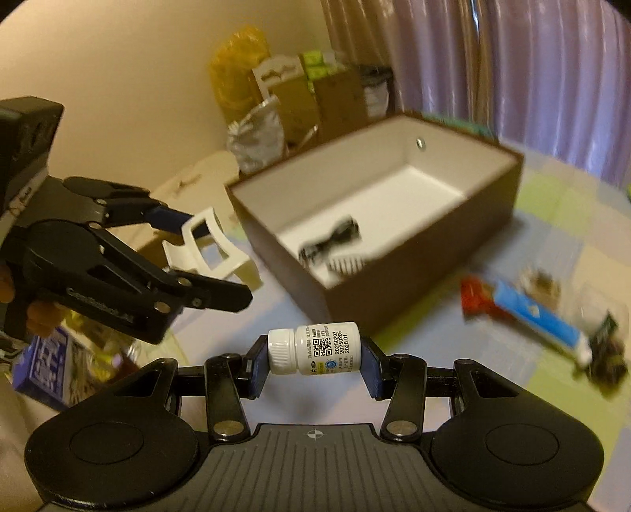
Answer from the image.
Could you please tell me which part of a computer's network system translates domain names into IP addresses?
DNS (Domain Name System)
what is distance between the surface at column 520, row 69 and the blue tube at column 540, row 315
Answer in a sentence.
I get 1321 millimetres.
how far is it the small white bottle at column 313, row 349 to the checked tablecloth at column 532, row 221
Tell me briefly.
Somewhere around 434 millimetres.
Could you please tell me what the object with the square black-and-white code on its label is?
It is a small bottle with a screw cap.
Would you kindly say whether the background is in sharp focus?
No, it's somewhat blurry.
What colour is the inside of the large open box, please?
The inside of the box is white.
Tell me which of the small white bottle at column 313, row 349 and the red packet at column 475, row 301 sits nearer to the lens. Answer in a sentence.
It looks like the small white bottle is nearer.
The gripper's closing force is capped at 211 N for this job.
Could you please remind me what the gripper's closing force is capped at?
The closing force is capped at 211 N.
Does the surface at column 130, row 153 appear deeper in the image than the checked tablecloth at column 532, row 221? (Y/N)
Y
